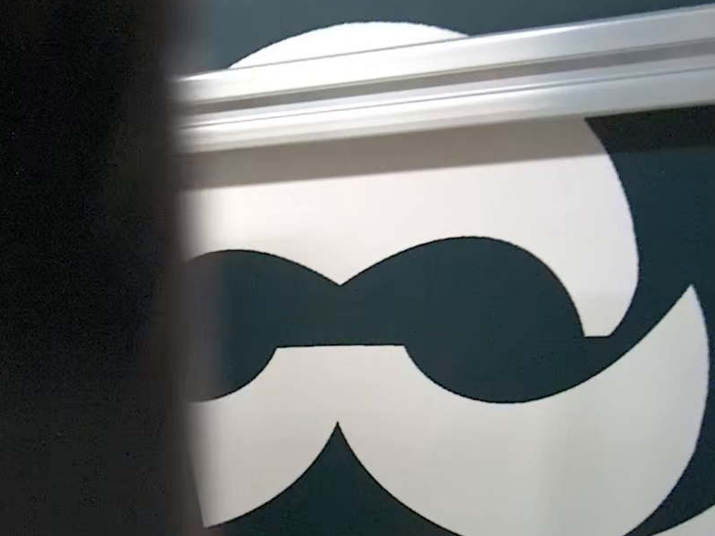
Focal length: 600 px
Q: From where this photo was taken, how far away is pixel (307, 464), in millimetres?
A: 335 mm
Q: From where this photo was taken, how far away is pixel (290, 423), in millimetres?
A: 328 mm
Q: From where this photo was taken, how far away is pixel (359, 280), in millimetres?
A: 313 mm
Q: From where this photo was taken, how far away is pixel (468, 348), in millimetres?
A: 330 mm
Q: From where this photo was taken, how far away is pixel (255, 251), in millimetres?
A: 302 mm
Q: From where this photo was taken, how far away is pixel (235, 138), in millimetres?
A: 254 mm
